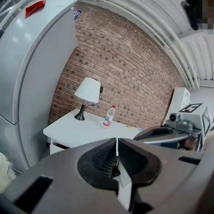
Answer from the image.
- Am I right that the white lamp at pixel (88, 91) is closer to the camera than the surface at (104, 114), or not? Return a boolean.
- true
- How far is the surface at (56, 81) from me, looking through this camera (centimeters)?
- about 65.0 centimeters
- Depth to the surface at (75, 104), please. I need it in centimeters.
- about 84.7 centimeters
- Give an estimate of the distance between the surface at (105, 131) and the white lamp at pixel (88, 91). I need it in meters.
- about 0.357 meters
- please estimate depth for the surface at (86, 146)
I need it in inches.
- about 2.9 inches
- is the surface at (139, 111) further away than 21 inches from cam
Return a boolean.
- true
